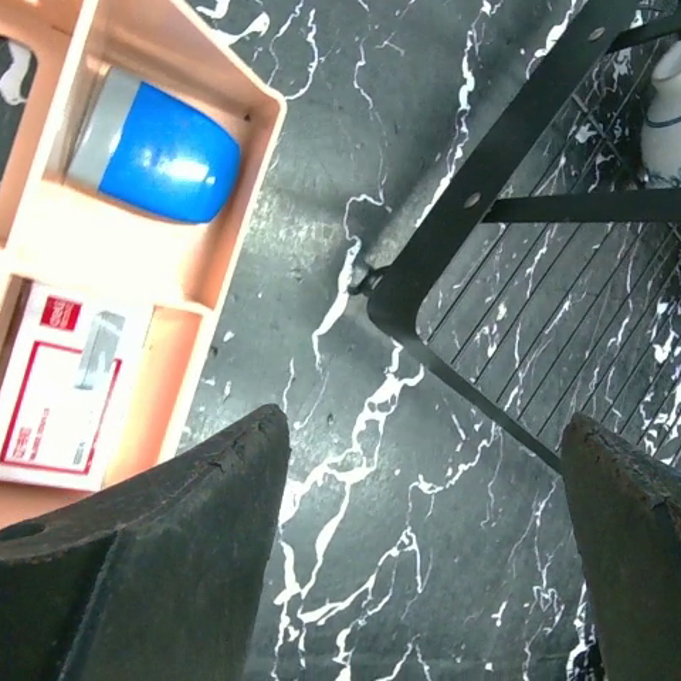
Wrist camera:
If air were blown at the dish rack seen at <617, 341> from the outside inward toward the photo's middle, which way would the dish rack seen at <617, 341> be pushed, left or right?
left
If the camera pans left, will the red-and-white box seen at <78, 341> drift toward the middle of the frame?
yes
